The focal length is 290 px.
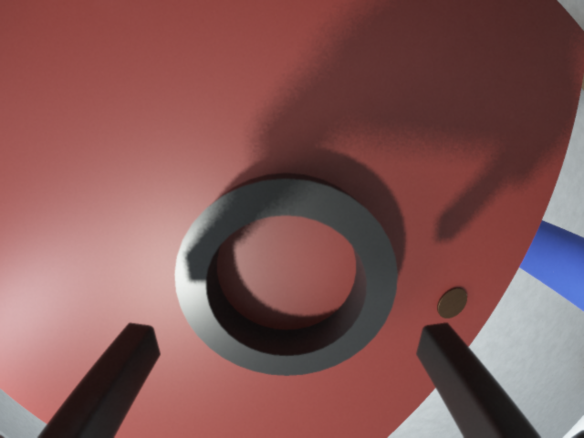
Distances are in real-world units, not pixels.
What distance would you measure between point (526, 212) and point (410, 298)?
0.324ft

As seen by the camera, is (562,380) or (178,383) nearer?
(178,383)

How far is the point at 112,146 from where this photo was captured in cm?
13.5

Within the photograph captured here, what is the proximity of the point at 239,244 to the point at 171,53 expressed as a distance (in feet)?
0.352

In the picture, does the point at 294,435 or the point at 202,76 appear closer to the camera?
the point at 202,76

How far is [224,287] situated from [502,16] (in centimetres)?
23.8

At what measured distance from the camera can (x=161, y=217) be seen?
5.73 inches

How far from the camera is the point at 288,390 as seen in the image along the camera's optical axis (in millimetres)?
178

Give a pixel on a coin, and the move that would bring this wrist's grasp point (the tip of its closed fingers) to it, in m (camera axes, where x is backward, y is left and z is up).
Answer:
[452, 302], offset (-0.060, -0.103, -0.006)

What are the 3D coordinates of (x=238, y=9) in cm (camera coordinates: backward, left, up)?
(-11.8, 2.7, 10.5)

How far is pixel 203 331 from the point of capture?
136mm

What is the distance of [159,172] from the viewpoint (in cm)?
13.9

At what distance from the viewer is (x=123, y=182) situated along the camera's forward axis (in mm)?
140

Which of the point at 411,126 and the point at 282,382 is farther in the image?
the point at 282,382

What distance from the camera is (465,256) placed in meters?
0.154

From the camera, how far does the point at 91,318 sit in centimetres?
16.4

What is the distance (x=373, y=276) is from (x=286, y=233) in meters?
0.049

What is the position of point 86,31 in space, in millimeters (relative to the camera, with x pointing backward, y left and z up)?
(-115, 122, 111)
